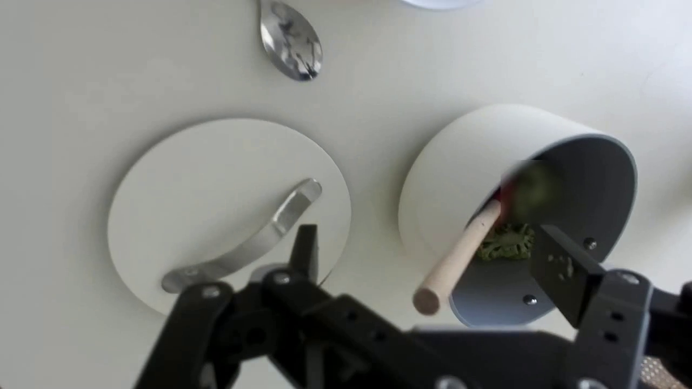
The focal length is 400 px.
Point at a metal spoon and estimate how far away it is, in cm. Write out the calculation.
Location: (289, 35)
Opposite edges: (265, 49), (311, 26)
Size in the image = √((311 − 265)² + (49 − 26)²) = 51 px
Actual size ≈ 3.8 cm
Distance from the camera = focal length × actual size ÷ size in the image = 400 × 3.8 ÷ 51 = 29.8 cm
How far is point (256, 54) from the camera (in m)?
0.298
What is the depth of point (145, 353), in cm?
39.2
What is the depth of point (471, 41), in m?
0.361
